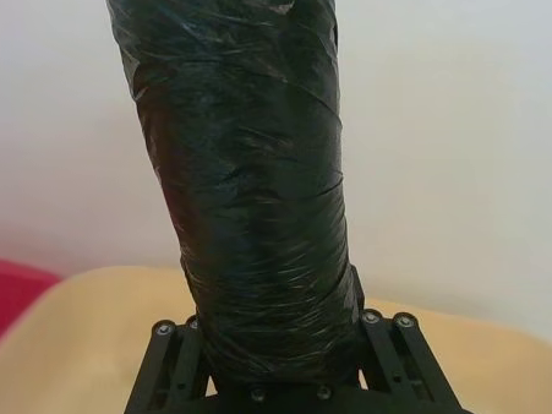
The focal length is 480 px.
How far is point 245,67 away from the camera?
0.081 meters

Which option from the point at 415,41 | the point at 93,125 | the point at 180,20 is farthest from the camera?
the point at 93,125

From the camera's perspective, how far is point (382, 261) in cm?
31.4

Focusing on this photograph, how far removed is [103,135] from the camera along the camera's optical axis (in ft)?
1.029

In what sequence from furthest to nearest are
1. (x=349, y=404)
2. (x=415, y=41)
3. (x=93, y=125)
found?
(x=93, y=125) → (x=415, y=41) → (x=349, y=404)

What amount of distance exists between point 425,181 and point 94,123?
21.2 centimetres

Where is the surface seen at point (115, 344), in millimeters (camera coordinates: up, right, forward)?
(-81, -95, 286)

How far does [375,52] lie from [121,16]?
201 mm

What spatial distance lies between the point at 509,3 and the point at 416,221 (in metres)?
0.129

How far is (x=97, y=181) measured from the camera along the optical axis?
0.331 metres

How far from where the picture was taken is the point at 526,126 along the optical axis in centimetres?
26.0

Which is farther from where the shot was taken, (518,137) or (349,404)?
(518,137)

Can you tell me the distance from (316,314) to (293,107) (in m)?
0.051

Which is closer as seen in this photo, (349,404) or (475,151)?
(349,404)

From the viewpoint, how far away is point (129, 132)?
309 mm

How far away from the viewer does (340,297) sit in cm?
11.9

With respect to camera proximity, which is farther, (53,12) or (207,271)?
(53,12)

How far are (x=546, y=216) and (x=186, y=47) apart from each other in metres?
0.262

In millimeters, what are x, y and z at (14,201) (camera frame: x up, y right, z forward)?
(4, -197, 352)

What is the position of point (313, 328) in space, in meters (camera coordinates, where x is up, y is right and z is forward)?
(-0.028, 0.009, 0.115)

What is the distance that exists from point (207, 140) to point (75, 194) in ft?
0.927

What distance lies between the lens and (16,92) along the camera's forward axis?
0.313m

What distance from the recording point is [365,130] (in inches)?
11.00
